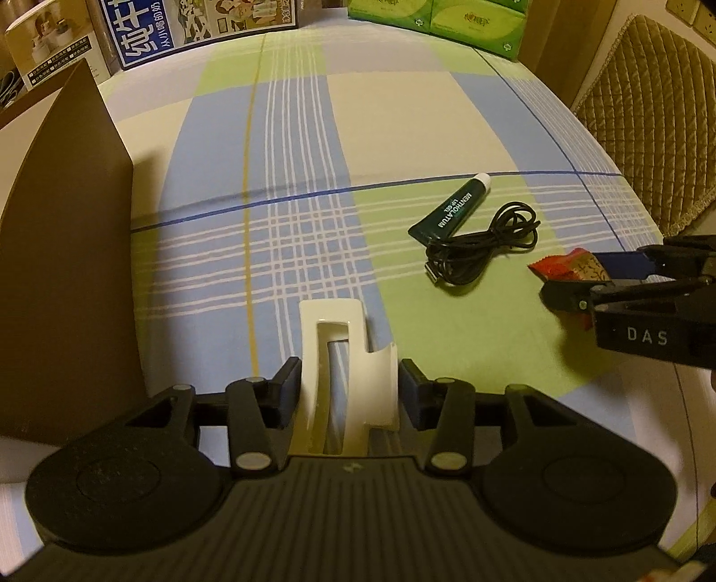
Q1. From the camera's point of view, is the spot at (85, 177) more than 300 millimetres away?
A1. No.

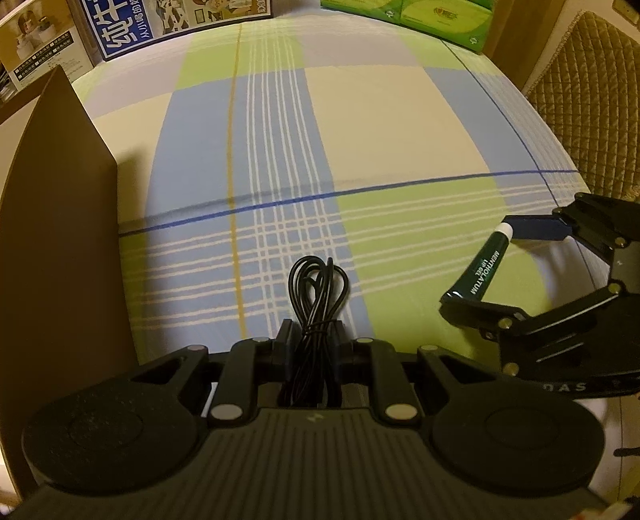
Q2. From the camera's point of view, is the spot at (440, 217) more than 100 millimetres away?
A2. Yes.

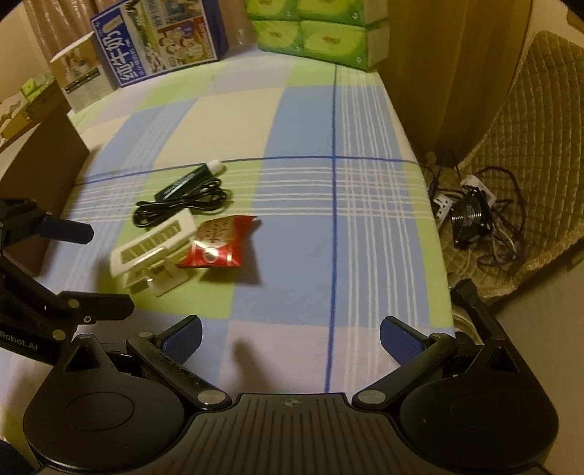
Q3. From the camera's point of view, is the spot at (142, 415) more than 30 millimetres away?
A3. Yes.

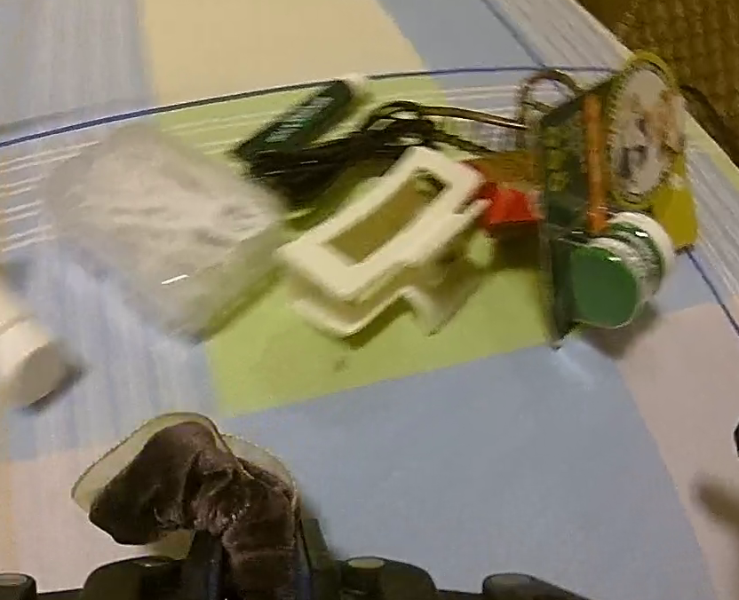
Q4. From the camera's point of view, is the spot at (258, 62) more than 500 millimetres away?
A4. No.

